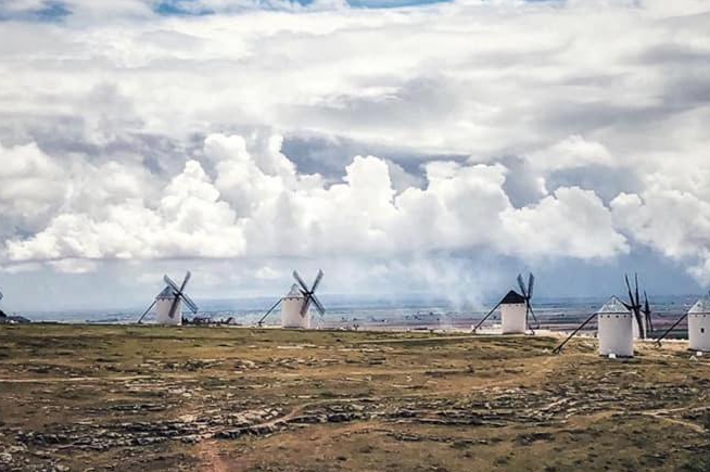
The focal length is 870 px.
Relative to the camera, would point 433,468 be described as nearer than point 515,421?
Yes

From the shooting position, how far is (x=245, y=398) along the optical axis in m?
76.8

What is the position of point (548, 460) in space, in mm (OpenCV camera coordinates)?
(14164, 16509, 64630)

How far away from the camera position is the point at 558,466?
63.4 meters

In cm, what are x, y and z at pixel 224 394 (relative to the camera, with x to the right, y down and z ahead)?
(-1181, 1433, 7800)

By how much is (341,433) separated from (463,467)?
1053 cm

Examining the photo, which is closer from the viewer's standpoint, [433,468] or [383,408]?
[433,468]

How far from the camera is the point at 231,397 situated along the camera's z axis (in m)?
76.8

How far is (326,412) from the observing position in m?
73.3

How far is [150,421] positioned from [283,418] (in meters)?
10.9

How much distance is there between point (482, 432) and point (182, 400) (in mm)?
25630

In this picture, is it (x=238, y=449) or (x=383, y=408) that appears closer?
(x=238, y=449)

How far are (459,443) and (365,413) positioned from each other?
9.76m

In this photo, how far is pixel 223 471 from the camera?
5891cm

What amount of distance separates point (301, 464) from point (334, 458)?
9.31ft

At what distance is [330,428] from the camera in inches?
2744

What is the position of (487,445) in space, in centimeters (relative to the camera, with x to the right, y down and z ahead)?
(1027, 1629, 6814)

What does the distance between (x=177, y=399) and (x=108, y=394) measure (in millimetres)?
6379

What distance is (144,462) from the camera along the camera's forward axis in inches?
2357

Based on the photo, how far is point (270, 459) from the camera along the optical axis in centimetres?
6124

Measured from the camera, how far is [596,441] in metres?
70.0
